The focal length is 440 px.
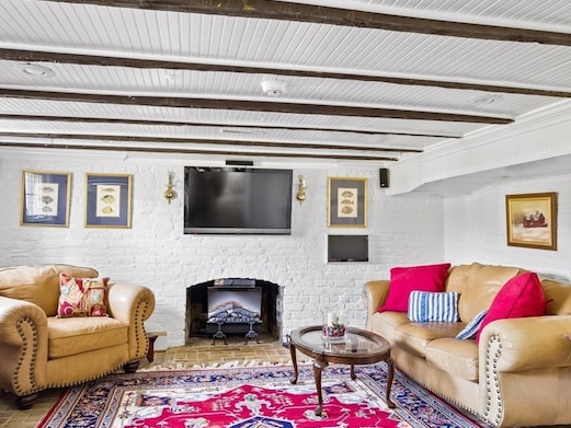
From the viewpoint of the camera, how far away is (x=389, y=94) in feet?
9.11

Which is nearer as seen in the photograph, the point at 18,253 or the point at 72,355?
the point at 72,355

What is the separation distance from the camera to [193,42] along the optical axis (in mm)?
2029

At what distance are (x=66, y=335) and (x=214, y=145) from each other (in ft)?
7.06

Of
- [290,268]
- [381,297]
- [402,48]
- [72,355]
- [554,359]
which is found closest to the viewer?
[402,48]

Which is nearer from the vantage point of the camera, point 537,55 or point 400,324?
point 537,55

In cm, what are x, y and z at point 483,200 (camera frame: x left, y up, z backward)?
(-217, 14, -481)

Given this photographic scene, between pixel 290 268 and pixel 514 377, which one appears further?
pixel 290 268

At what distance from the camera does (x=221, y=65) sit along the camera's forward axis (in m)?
2.26

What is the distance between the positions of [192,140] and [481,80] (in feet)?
8.37

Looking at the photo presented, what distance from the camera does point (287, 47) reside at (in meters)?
2.09

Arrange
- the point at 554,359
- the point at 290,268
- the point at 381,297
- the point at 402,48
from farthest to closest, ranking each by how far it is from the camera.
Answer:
the point at 290,268 > the point at 381,297 > the point at 554,359 > the point at 402,48

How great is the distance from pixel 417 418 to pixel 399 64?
2.24m

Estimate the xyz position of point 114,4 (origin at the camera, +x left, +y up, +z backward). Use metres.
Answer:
(0.61, 0.75, -1.59)

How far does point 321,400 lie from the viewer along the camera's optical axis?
115 inches

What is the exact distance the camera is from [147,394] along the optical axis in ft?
10.7

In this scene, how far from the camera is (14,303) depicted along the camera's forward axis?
2954mm

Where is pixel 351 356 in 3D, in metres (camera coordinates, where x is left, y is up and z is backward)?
(-0.43, -0.93, -2.83)

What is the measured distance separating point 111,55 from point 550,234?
3.71 meters

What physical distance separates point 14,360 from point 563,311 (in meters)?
3.68

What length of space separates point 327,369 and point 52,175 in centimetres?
343

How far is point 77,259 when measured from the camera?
15.2 ft

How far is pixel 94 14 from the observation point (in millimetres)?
1776
